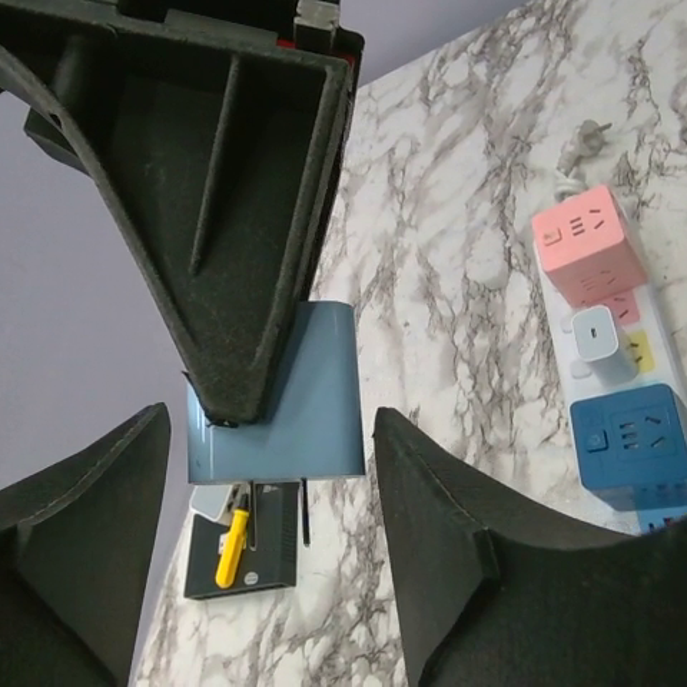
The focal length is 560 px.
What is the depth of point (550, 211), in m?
0.441
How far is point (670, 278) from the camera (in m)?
0.444
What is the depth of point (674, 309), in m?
0.432
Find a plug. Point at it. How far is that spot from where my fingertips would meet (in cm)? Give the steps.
Where the fingertips would meet: at (271, 421), depth ~ 14.9 cm
Plug: at (586, 251), depth ~ 40.5 cm
Ahead = object depth - fingertip depth = 40.5 - 14.9 = 25.6 cm
Right of the fingertips ~ 21.7 cm
Down from the fingertips ~ -9.1 cm
Straight-line distance = sqrt(ahead**2 + right**2 + down**2) = sqrt(25.6**2 + 21.7**2 + (-9.1)**2) = 34.8 cm
